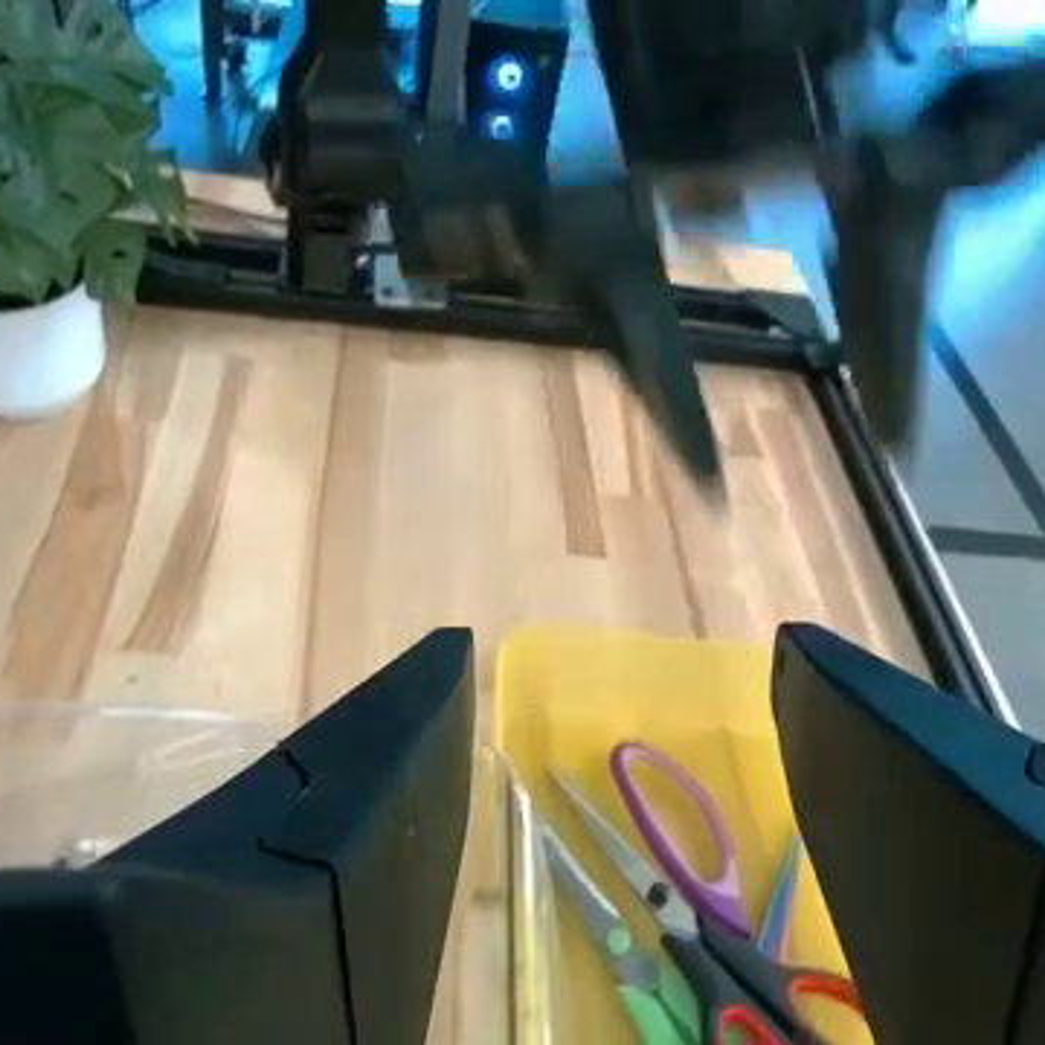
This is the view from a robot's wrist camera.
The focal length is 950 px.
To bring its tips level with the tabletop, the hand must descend 31.8 cm.
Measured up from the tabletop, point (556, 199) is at 29.8 cm.
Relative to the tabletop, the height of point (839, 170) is 31.0 cm.
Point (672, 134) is 31.1 cm above the tabletop.
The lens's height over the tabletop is 40.6 cm.
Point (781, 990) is 2.9 cm above the tabletop.
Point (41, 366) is 4.2 cm above the tabletop.
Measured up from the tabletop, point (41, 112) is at 19.7 cm.
